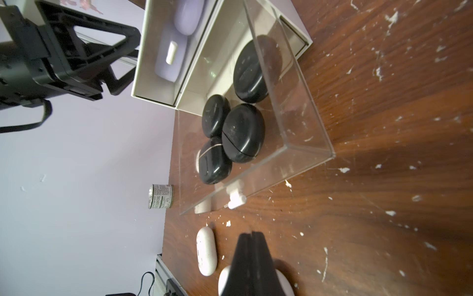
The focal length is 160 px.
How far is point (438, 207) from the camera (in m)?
0.09
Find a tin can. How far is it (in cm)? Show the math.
Pixel: (161, 196)
Endpoints: (149, 196), (172, 197)
Span in pixels = sqrt((172 - 149)^2 + (197 - 196)^2) = 23 px
Physical span: about 7.1 cm
Distance from the camera = focal length * physical span / span in pixels = 160 * 7.1 / 23 = 49.4 cm
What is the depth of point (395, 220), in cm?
10.5
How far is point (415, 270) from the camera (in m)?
0.10
